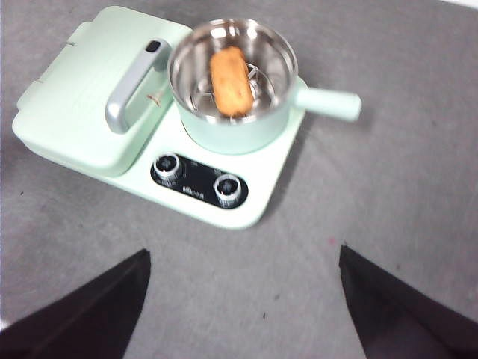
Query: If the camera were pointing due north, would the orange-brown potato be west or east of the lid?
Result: east
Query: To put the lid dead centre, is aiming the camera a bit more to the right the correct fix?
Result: no
